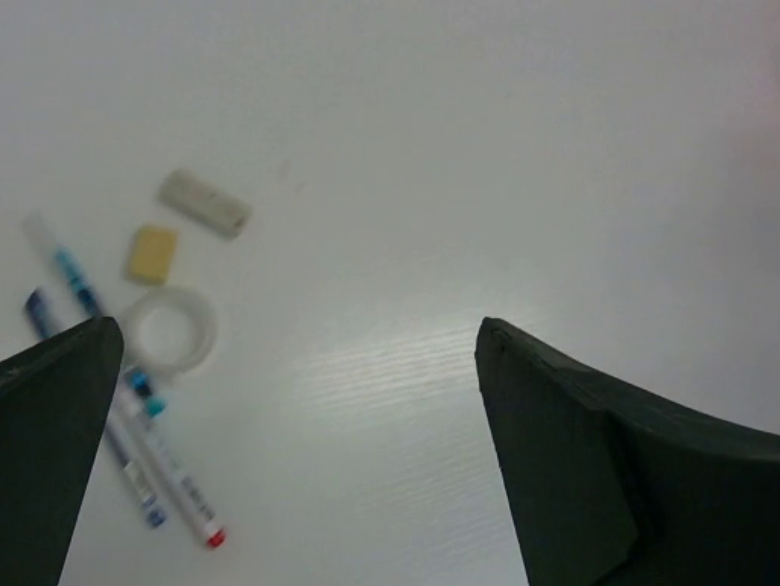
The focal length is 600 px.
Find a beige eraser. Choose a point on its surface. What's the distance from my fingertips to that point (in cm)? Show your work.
Where the fingertips would meet: at (295, 329), depth ≈ 14.9 cm
Beige eraser: at (154, 244), depth ≈ 35.4 cm
Forward = object depth − fingertip depth = 35.4 − 14.9 = 20.5 cm
Right of the fingertips ≈ -9.2 cm
Down from the fingertips ≈ -2.8 cm
Straight-line distance = √(forward² + right² + down²) = √(20.5² + (-9.2)² + (-2.8)²) = 22.6 cm
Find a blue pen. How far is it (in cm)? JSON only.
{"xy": [43, 320], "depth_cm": 33.8}
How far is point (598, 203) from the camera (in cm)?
42.9
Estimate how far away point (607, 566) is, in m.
0.08
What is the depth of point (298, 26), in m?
0.42
